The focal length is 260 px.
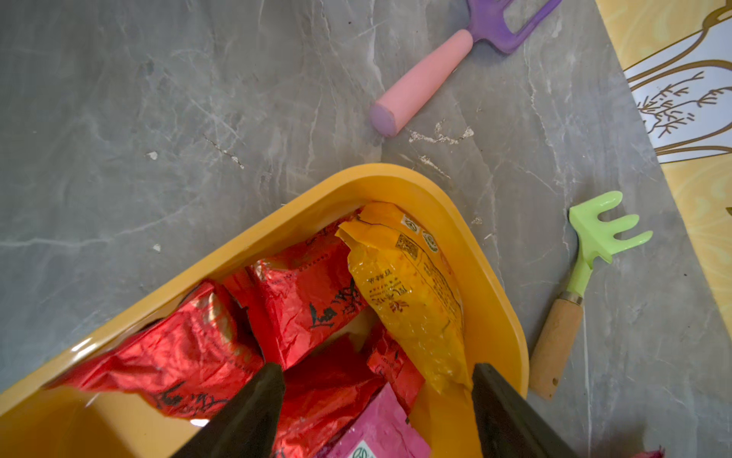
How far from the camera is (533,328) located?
0.236 meters

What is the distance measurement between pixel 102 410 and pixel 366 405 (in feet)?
0.466

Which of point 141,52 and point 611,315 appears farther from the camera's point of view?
point 611,315

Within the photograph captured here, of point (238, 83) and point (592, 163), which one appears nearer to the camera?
point (238, 83)

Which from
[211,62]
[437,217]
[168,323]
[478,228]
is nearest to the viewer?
[168,323]

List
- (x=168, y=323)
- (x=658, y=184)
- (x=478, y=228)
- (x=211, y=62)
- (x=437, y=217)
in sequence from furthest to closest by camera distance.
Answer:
(x=658, y=184) > (x=478, y=228) > (x=211, y=62) > (x=437, y=217) > (x=168, y=323)

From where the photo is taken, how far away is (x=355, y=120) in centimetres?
19.0

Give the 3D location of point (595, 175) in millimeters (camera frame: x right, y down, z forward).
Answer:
(235, -54, 270)

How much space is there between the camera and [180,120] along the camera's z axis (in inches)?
6.13

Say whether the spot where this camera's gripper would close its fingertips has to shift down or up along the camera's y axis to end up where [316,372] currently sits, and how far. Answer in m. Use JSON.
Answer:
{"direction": "down", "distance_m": 0.021}

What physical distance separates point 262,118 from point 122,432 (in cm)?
18.6

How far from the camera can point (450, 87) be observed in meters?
0.217

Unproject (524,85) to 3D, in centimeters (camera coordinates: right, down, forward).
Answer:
(14.4, -12.8, 24.3)

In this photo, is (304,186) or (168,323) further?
(304,186)

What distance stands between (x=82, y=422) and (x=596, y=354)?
0.402 meters

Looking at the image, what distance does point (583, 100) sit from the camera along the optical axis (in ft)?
0.882

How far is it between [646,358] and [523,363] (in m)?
0.271

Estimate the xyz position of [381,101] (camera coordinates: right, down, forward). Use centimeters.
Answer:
(0.6, -8.2, 17.6)

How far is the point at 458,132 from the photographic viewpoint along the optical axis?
218 mm

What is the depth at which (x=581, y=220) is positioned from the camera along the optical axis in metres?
0.248

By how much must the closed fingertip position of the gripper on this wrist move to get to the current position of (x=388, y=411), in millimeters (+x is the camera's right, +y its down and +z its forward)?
(8, 43, 47)

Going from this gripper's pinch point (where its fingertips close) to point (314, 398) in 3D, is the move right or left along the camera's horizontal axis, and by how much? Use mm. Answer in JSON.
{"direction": "left", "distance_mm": 28}

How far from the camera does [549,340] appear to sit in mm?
220

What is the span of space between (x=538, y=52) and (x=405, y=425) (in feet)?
1.051

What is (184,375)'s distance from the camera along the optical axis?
0.106m

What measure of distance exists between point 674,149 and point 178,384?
0.513 metres

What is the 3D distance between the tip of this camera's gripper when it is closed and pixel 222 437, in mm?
50
